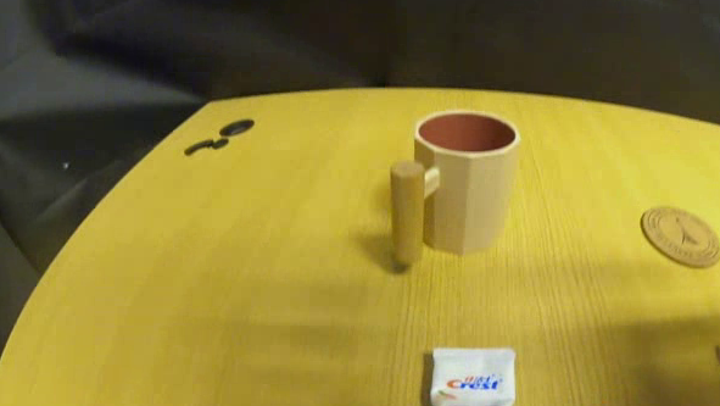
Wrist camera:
By my estimate, the spot at pixel x=267, y=98 is 64 centimetres from the camera.
Of the spot at pixel x=506, y=274 and the spot at pixel x=300, y=83, the camera is farther from the spot at pixel x=300, y=83.
The 3D distance between the spot at pixel x=472, y=178 and the spot at pixel x=167, y=65 comes to 61 centimetres.
